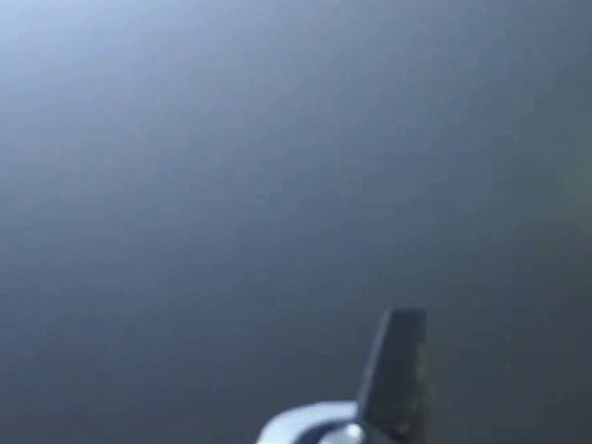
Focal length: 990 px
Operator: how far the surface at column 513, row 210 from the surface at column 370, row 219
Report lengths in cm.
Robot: 4.1 centimeters
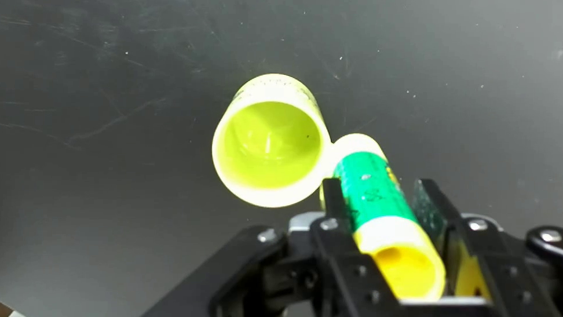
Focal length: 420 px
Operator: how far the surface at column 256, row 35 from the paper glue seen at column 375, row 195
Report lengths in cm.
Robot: 25.8 centimeters
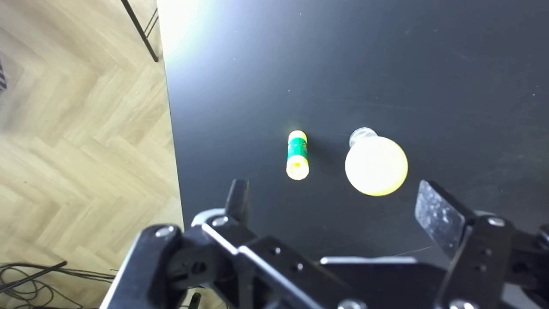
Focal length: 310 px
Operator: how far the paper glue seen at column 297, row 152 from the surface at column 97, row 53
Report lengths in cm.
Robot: 115.1 centimeters
